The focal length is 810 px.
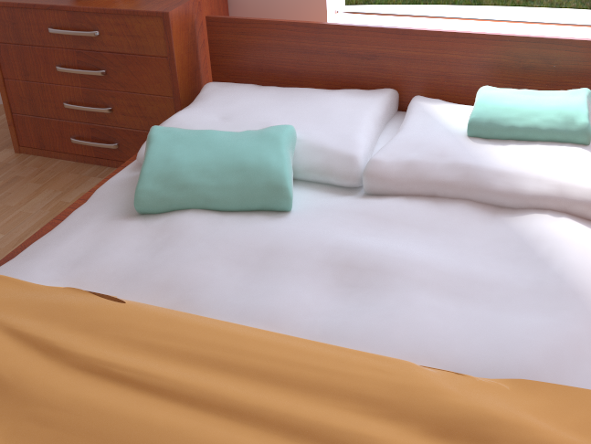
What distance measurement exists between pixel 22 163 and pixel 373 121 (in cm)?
149

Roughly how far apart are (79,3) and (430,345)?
1.85 meters

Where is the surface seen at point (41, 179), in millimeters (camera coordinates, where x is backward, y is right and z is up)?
(-2988, -948, 158)

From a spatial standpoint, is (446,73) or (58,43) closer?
(446,73)

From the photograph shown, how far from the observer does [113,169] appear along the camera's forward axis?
9.93 feet

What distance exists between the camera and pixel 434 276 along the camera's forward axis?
1.79 metres

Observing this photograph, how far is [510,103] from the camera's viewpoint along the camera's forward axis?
7.19 feet

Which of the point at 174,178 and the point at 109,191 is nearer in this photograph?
the point at 174,178

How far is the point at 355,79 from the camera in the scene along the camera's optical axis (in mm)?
2641

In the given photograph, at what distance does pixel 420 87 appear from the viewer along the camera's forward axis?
8.43ft

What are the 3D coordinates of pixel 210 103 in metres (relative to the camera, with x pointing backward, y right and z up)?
(-2.49, -0.26, 0.37)

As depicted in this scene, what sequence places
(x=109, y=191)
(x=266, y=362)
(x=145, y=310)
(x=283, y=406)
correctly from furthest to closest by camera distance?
(x=109, y=191)
(x=145, y=310)
(x=266, y=362)
(x=283, y=406)

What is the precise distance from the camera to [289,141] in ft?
7.17

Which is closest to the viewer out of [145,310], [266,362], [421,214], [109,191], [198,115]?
[266,362]

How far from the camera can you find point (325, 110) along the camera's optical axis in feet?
7.93

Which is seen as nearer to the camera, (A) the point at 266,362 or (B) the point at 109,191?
(A) the point at 266,362

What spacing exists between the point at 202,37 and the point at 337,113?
713 millimetres

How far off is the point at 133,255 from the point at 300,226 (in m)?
0.41

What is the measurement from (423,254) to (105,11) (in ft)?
4.86

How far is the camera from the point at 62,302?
5.66 ft

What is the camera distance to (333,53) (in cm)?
263

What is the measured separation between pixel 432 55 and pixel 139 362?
1.43 metres

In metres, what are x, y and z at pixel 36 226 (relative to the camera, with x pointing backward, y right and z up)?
(-2.69, -0.87, -0.01)
